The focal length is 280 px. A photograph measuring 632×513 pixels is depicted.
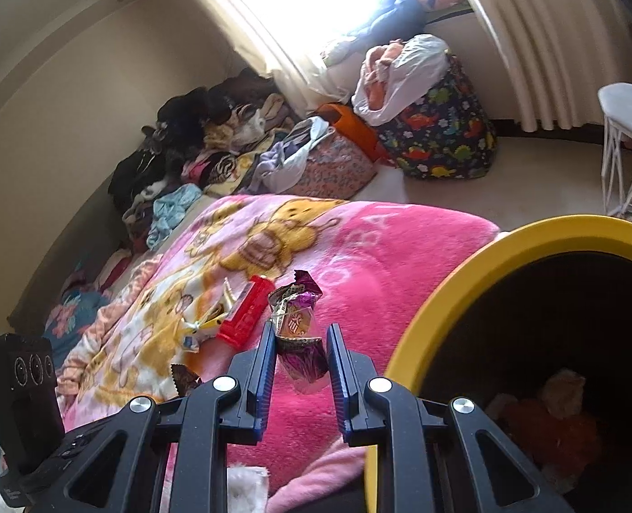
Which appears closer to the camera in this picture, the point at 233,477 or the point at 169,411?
the point at 169,411

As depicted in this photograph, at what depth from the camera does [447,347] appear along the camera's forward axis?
0.170 metres

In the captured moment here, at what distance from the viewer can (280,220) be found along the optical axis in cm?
44.9

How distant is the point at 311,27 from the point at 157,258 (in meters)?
1.702

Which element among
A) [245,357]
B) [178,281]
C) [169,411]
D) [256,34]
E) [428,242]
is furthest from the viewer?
[256,34]

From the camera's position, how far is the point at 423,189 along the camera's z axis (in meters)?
1.181

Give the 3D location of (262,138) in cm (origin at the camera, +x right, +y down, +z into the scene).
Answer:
(-34.4, -77.8, 167.5)

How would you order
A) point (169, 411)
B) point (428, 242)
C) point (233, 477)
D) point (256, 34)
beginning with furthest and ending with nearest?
point (256, 34), point (428, 242), point (233, 477), point (169, 411)

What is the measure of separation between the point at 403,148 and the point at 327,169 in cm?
43.0

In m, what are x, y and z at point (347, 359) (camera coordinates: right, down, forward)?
(0.012, 0.037, 0.094)

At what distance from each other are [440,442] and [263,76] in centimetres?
214.3

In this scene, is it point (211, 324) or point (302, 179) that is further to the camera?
point (302, 179)

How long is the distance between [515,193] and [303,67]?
1345 mm

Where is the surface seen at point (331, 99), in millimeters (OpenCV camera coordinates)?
(106, -983, 1539)

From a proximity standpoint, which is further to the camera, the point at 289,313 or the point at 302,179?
the point at 302,179

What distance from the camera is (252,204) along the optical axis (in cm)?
64.9

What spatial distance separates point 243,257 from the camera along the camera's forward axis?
0.430 meters

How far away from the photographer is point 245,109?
5.118ft

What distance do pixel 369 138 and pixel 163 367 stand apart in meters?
1.591

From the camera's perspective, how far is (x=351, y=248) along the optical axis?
32.3 centimetres

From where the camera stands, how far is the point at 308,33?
53.56 inches

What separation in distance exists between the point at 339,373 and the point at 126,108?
9.077 ft

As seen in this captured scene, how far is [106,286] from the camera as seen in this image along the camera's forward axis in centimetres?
151.3
